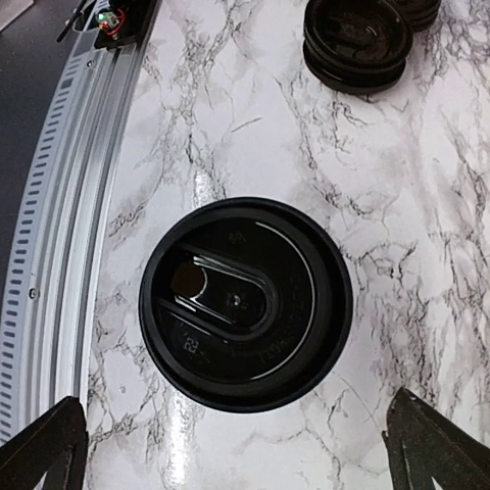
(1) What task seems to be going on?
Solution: The gripper seems to be about to pick up a black plastic cup lid.
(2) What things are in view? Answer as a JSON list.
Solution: ["black cup lids", "marble-patterned surface", "metal rail", "small electronics with wires", "gripper fingers"]
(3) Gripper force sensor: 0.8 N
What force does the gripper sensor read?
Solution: 0.8 N
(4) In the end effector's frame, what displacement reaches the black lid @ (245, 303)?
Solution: Right by 3 mm, then up by 14 mm, then forward by 40 mm.
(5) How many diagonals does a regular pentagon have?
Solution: A regular pentagon has five diagonals.
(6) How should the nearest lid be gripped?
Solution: Gently, by its outer rim
